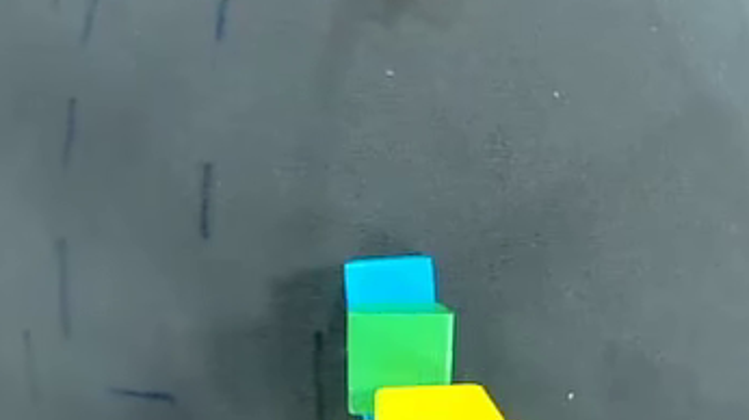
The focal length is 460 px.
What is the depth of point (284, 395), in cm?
17.9
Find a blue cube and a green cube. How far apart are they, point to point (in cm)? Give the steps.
Blue cube: pixel (377, 280), depth ≈ 15.4 cm
Green cube: pixel (397, 349), depth ≈ 12.6 cm
Difference across the image ≈ 2.0 cm
Depth difference = 15.4 − 12.6 = 2.8 cm
Total distance = √(difference across the image² + depth difference²) = √(2.0² + 2.8²) = 3.4 cm
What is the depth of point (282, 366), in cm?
17.9
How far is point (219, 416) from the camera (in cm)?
17.6
